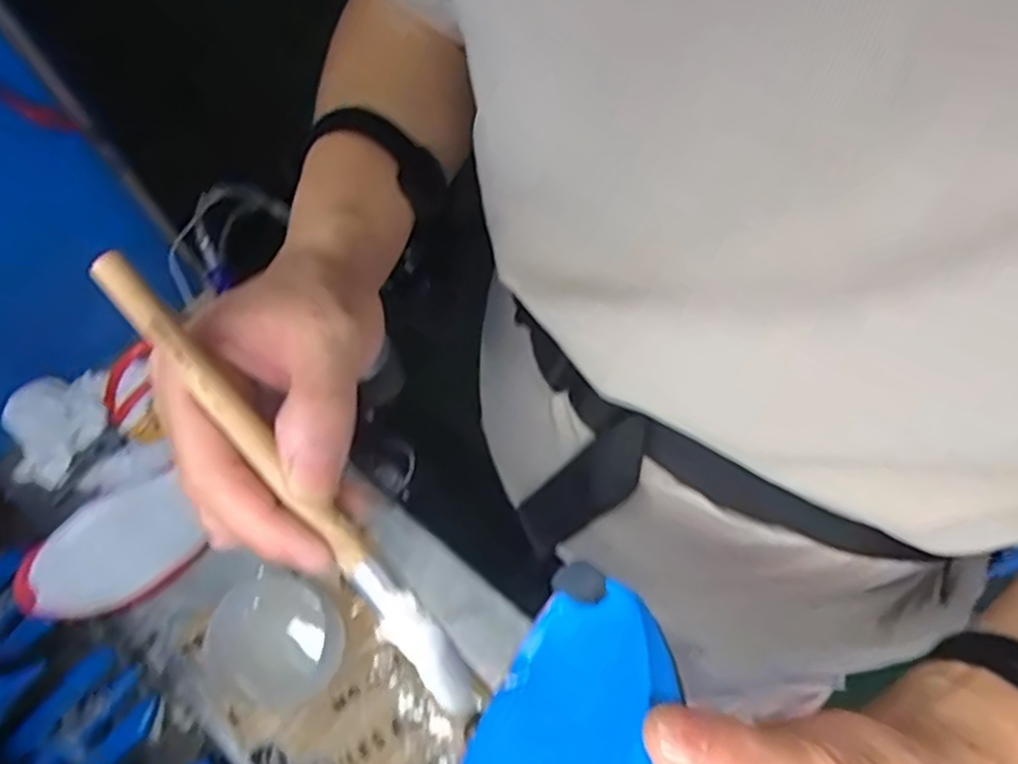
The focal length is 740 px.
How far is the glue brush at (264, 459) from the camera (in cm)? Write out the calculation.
Edges: (102, 252), (477, 713)
Actual size across the line of sight ≈ 18.9 cm
Apparent size = sqrt((477 - 102)^2 + (713 - 252)^2) = 594 px
Distance from the camera = focal length * actual size / apparent size = 740 * 18.9 / 594 = 23.5 cm
